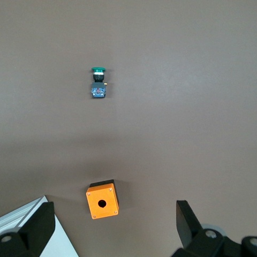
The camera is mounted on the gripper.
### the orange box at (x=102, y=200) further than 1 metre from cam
no

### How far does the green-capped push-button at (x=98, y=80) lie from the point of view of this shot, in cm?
55.5 centimetres

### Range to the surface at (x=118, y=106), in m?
0.583 metres

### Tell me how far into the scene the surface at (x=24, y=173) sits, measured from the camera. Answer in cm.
60.7 centimetres

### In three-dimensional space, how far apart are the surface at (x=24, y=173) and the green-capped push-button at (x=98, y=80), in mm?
348 millimetres

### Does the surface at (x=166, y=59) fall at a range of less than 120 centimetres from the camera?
yes

